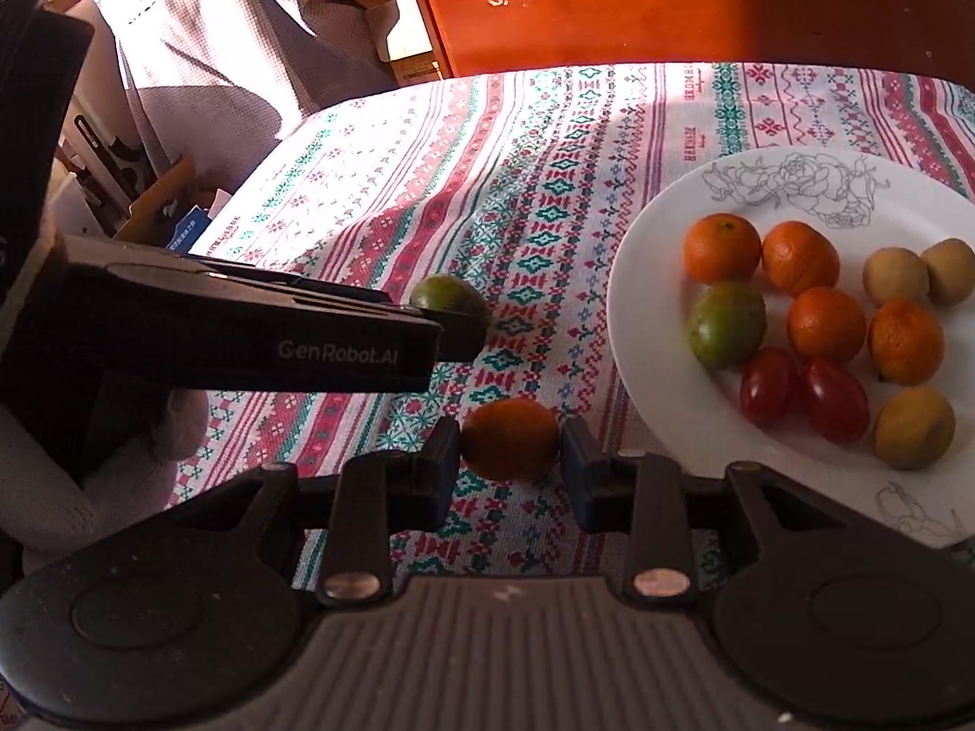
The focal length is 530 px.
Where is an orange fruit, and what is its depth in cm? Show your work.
Pixel: (510, 438)
Opposite edges: (510, 398), (510, 481)
Size in the image = 481 - 398 = 83 px
Actual size ≈ 2.2 cm
Depth = focal length * actual size / size in the image = 530 * 2.2 / 83 = 14.0 cm
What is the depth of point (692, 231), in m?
0.20
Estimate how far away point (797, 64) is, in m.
0.30
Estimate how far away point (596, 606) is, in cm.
5.3
